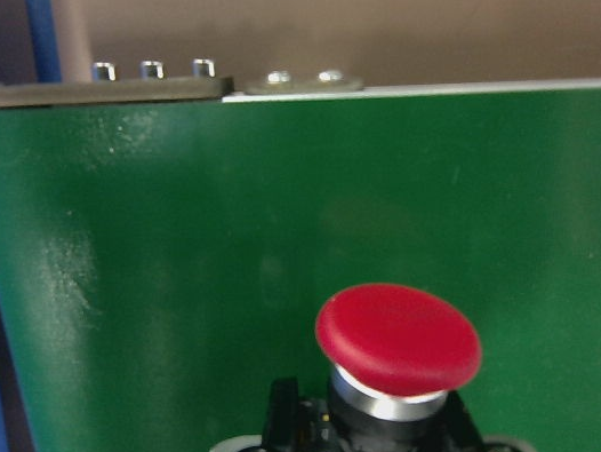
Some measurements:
### what depth is pixel column 206, row 201 at
Around 16.1 centimeters.

### How far is pixel column 21, row 57 from where the picture was taken?
Around 22.5 centimeters.

### i need the depth for pixel column 527, row 193
Around 15.6 centimeters.

### need distance pixel column 527, row 193 to pixel column 491, row 131
Around 2.2 centimeters.

### I want to know how far pixel column 573, row 263 is from pixel column 150, row 304.
Around 13.2 centimeters.

### What depth would a depth sensor at the camera report for pixel column 170, row 266?
Around 16.6 centimeters.

### Could you estimate how far pixel column 150, row 304 is from the camera?
Around 16.8 centimeters.

### Under 10 centimeters from the camera, pixel column 573, row 263? Answer yes or no.
No.

